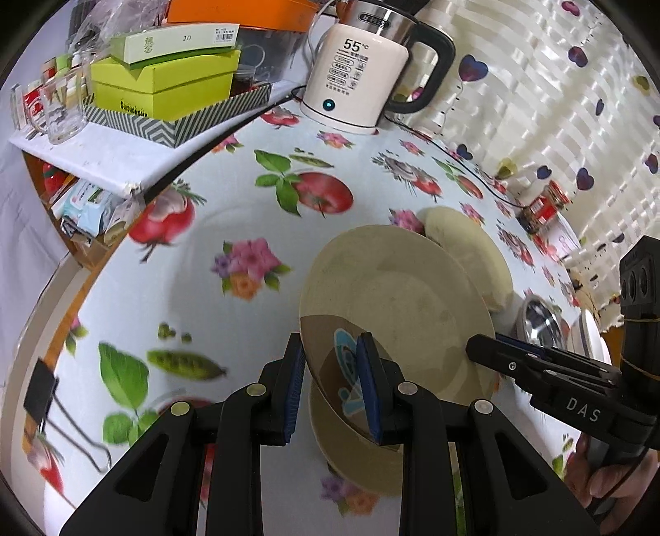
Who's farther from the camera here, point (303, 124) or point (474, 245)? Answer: Looks like point (303, 124).
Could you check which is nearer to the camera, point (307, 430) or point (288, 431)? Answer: That would be point (288, 431).
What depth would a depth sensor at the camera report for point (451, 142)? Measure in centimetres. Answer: About 49.3 cm.
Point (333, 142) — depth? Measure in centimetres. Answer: It's roughly 32.8 cm from the lens.
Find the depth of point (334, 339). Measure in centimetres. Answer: Roughly 12.3 cm.
